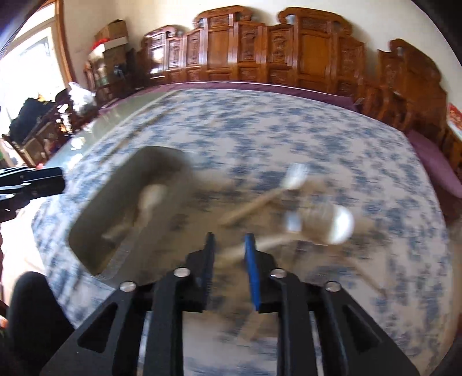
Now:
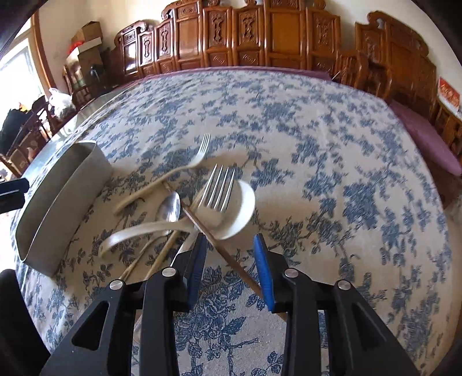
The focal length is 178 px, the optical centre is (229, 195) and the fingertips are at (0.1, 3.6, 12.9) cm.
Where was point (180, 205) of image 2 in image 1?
[301, 221]
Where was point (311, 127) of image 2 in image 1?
[359, 161]
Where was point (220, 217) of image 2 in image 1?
[327, 229]
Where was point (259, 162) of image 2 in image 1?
[333, 189]
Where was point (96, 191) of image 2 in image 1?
[184, 201]
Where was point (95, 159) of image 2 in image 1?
[188, 168]
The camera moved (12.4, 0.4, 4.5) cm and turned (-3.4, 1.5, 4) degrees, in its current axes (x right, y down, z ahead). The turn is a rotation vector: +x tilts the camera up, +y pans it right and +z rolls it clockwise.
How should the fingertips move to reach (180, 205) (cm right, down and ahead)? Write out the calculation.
Match in image 1: (301, 221)
Lens distortion: small
Without the rotation = (301, 221) rotated by (3.4, -1.5, -4) degrees = (296, 205)
Shift in x = 296 - 180 = 116 px
Pixels from centre = 296 - 229 = 67 px
Depth = (focal length * move right - pixels from centre * move ahead) / shift = (178 * 12.4 - 67 * 4.5) / 116 = (2207.2 - 301.5) / 116 = 1905.7 / 116 = 16.4 cm
Right of the camera ≈ -4.7 cm
Down from the camera ≈ 1.0 cm
Offset = (right, down, depth) - fingertips = (-4.7, 1.0, 16.4) - (0.1, 3.6, 12.9) = (-4.8, -2.6, 3.5) cm
Is that point where the fingertips would close? no
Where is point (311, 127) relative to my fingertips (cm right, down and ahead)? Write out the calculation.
Match in image 1: (359, 161)
Lens distortion: too large to triangulate
Depth ≈ 24.6 cm
Right of the camera ≈ 12.9 cm
Down from the camera ≈ -10.8 cm
Offset = (right, down, depth) - fingertips = (12.9, -10.8, 24.6) - (0.1, 3.6, 12.9) = (12.8, -14.4, 11.7) cm
Is that point where the fingertips would close? no
